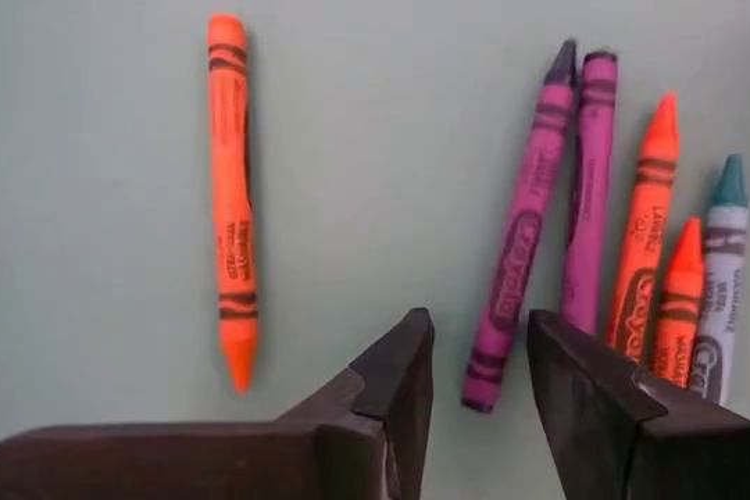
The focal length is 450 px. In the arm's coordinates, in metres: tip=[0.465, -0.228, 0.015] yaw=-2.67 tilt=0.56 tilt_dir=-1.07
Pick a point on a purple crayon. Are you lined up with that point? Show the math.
Purple crayon: at (520, 238)
Where the gripper would land: (480, 331)
Offset right in the image: about 0.009 m
Offset up in the image: about 0.022 m
Image right, in the arm's axes = (cos(yaw), sin(yaw)) = (cos(-2.67), sin(-2.67)) = (-0.891, -0.454)
Image up, in the arm's axes = (-sin(yaw), cos(yaw)) = (0.454, -0.891)
Move = offset right * image right + offset up * image up = 0.009 * (-0.891, -0.454) + 0.022 * (0.454, -0.891) = (0.002, -0.024) m
Target = tip + move = (0.465, -0.228) + (0.002, -0.024) = (0.467, -0.252) m
Distance to move = sqrt(0.002^2 + (-0.024)^2) = 0.024 m
Lined up (within 0.02 m)? 0.024 >= 0.02, so no
